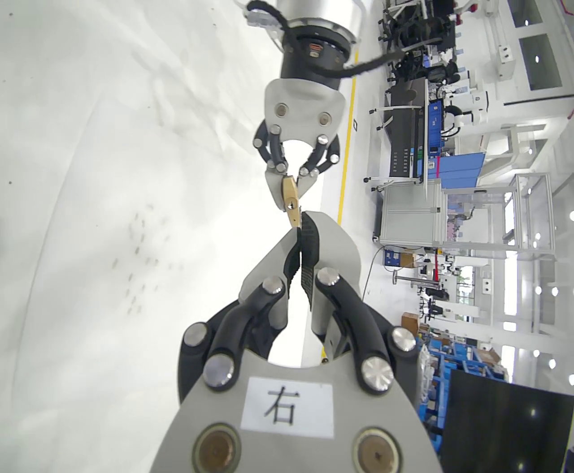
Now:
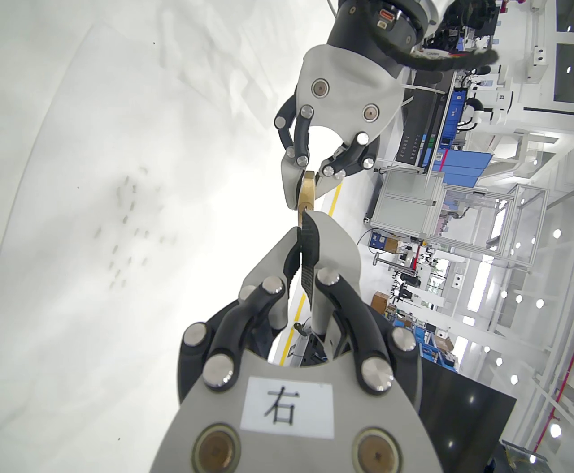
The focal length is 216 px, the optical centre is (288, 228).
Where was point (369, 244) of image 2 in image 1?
[384, 263]
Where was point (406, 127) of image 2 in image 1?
[393, 145]
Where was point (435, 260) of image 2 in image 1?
[457, 268]
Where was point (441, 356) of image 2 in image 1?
[489, 370]
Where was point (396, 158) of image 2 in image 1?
[390, 174]
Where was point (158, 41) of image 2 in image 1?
[153, 103]
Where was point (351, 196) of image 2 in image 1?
[355, 218]
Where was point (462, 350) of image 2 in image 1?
[511, 359]
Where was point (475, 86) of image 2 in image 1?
[451, 95]
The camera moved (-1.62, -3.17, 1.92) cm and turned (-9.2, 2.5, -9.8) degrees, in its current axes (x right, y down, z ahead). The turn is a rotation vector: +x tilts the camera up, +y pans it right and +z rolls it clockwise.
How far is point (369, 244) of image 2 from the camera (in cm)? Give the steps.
Same point in image 1: (384, 263)
Lens distortion: small
Without the rotation = (384, 263) rotated by (9.2, -2.5, 9.8) degrees = (367, 242)
Disparity in x = 367 - 369 = -2 px, too small to triangulate
Estimated depth ≈ 354.7 cm
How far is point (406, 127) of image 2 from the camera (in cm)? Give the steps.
Same point in image 1: (393, 145)
Lens distortion: small
Without the rotation = (393, 145) rotated by (9.2, -2.5, 9.8) degrees = (405, 125)
Disparity in y = 125 - 127 = -2 px, too small to triangulate
Estimated depth ≈ 287.0 cm
